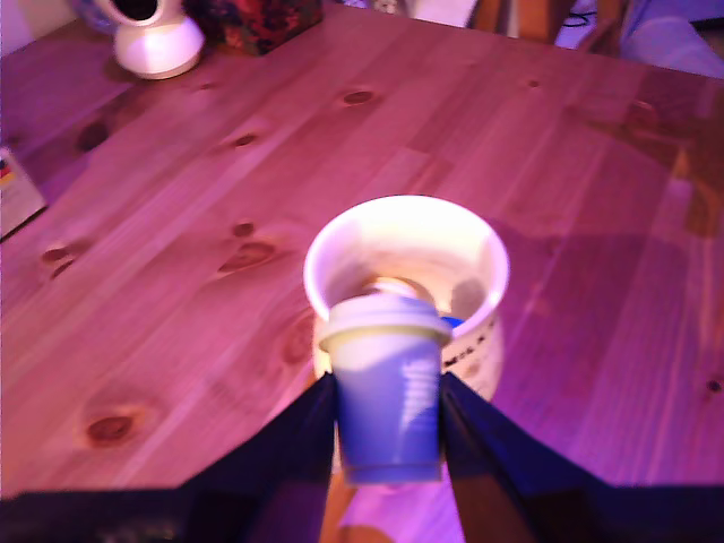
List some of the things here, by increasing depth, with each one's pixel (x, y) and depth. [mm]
large white cup: [438, 252], 243 mm
white security camera: [154, 39], 448 mm

